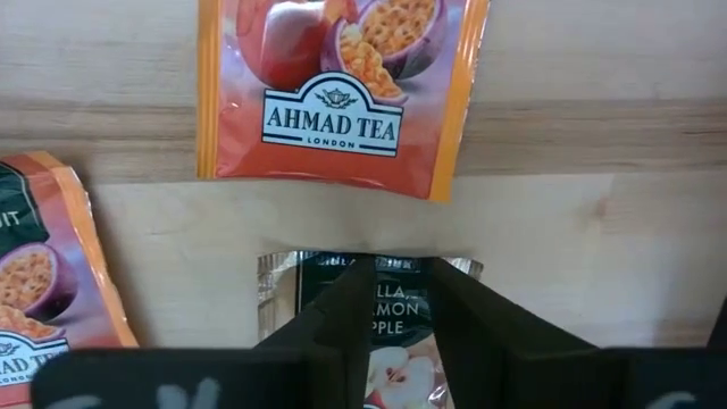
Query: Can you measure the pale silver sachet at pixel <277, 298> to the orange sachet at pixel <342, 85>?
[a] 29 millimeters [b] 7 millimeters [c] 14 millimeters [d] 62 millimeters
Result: [d] 62 millimeters
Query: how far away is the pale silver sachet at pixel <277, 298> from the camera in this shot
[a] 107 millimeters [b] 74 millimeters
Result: [a] 107 millimeters
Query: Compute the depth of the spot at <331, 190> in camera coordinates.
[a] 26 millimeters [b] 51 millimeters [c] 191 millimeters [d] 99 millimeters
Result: [d] 99 millimeters
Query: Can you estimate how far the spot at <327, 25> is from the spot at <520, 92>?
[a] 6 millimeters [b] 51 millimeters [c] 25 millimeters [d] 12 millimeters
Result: [b] 51 millimeters
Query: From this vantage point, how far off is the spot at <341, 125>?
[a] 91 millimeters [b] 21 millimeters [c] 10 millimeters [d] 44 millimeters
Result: [a] 91 millimeters
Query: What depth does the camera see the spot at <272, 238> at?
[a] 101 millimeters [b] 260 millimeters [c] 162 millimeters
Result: [a] 101 millimeters
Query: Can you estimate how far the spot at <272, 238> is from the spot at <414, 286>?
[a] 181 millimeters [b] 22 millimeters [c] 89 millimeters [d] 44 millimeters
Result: [d] 44 millimeters
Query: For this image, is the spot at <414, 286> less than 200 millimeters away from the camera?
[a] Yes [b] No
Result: [a] Yes
